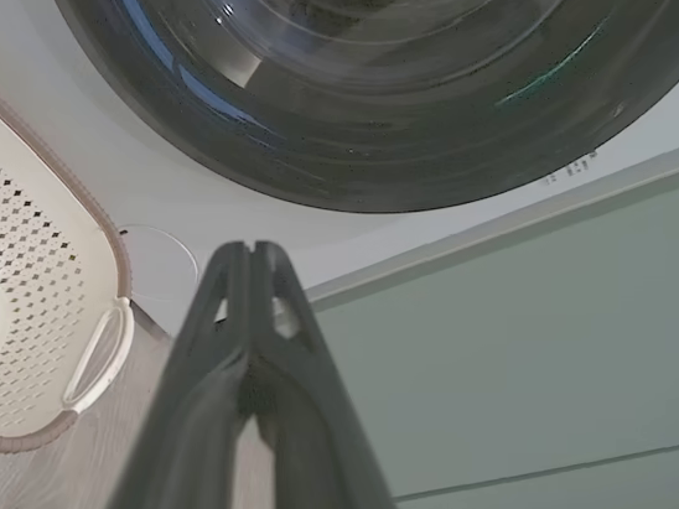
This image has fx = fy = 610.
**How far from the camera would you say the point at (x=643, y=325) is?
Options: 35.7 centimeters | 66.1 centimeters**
66.1 centimeters

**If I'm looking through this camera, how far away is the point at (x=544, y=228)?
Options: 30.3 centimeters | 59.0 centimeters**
59.0 centimeters

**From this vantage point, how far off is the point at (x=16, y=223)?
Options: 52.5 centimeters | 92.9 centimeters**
52.5 centimeters

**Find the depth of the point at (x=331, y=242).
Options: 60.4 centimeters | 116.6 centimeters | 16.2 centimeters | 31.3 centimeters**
60.4 centimeters

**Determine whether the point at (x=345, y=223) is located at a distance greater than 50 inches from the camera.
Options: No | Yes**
No

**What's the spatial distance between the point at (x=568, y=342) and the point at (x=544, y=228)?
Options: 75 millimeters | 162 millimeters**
162 millimeters

